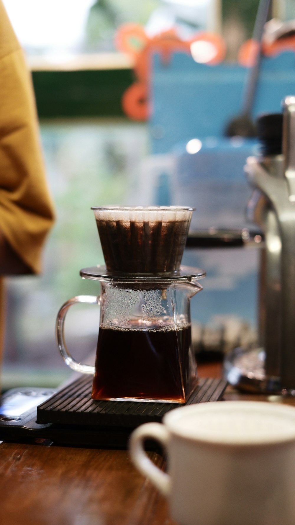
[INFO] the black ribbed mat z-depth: 73.0cm
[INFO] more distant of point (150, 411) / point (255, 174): point (255, 174)
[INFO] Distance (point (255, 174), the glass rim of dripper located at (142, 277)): 26.4cm
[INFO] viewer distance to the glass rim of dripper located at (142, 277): 74.9cm
